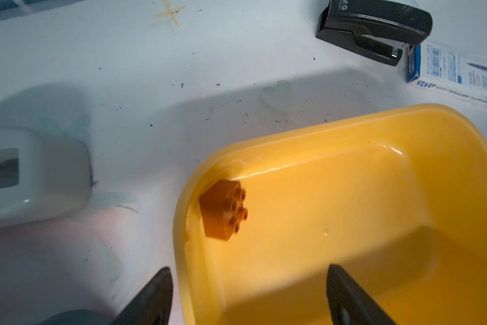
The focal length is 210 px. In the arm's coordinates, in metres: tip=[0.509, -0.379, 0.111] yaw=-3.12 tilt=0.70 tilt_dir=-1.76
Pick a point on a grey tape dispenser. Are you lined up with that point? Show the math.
Grey tape dispenser: pixel (18, 175)
Spot straight below the gripper: (230, 240)
Error right in the image ≈ -0.132 m
Error up in the image ≈ 0.044 m
Image right, in the arm's axes = (cos(yaw), sin(yaw)) = (cos(-3.12), sin(-3.12)) = (-1.000, -0.022)
Image up, in the arm's axes = (-sin(yaw), cos(yaw)) = (0.022, -1.000)
Move = error right × image right + error up × image up = -0.132 × (-1.000, -0.022) + 0.044 × (0.022, -1.000) = (0.133, -0.041) m
New position = tip + move = (0.509, -0.379) + (0.133, -0.041) = (0.642, -0.420) m
Distance to move = √(0.133² + (-0.041)²) = 0.139 m
Lined up (within 0.02 m)? 0.139 ≥ 0.02, so no
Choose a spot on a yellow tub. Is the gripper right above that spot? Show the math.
Yellow tub: pixel (380, 208)
Spot straight below the gripper: (230, 240)
Error right in the image ≈ 0.149 m
Error up in the image ≈ 0.021 m
Image right, in the arm's axes = (cos(yaw), sin(yaw)) = (cos(-3.12), sin(-3.12)) = (-1.000, -0.022)
Image up, in the arm's axes = (-sin(yaw), cos(yaw)) = (0.022, -1.000)
Move = error right × image right + error up × image up = 0.149 × (-1.000, -0.022) + 0.021 × (0.022, -1.000) = (-0.149, -0.024) m
New position = tip + move = (0.509, -0.379) + (-0.149, -0.024) = (0.360, -0.403) m
Distance to move = √((-0.149)² + (-0.024)²) = 0.151 m
Lined up (within 0.02 m)? 0.151 ≥ 0.02, so no
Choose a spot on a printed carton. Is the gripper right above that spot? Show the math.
Printed carton: pixel (479, 79)
Spot straight below the gripper: (230, 240)
Error right in the image ≈ 0.279 m
Error up in the image ≈ 0.152 m
Image right, in the arm's axes = (cos(yaw), sin(yaw)) = (cos(-3.12), sin(-3.12)) = (-1.000, -0.022)
Image up, in the arm's axes = (-sin(yaw), cos(yaw)) = (0.022, -1.000)
Move = error right × image right + error up × image up = 0.279 × (-1.000, -0.022) + 0.152 × (0.022, -1.000) = (-0.276, -0.158) m
New position = tip + move = (0.509, -0.379) + (-0.276, -0.158) = (0.233, -0.537) m
Distance to move = √((-0.276)² + (-0.158)²) = 0.318 m
Lined up (within 0.02 m)? 0.318 ≥ 0.02, so no
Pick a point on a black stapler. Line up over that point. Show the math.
Black stapler: pixel (374, 27)
Spot straight below the gripper: (230, 240)
Error right in the image ≈ 0.137 m
Error up in the image ≈ 0.184 m
Image right, in the arm's axes = (cos(yaw), sin(yaw)) = (cos(-3.12), sin(-3.12)) = (-1.000, -0.022)
Image up, in the arm's axes = (-sin(yaw), cos(yaw)) = (0.022, -1.000)
Move = error right × image right + error up × image up = 0.137 × (-1.000, -0.022) + 0.184 × (0.022, -1.000) = (-0.133, -0.187) m
New position = tip + move = (0.509, -0.379) + (-0.133, -0.187) = (0.376, -0.566) m
Distance to move = √((-0.133)² + (-0.187)²) = 0.229 m
Lined up to begin with (within 0.02 m)? 0.229 ≥ 0.02, so no
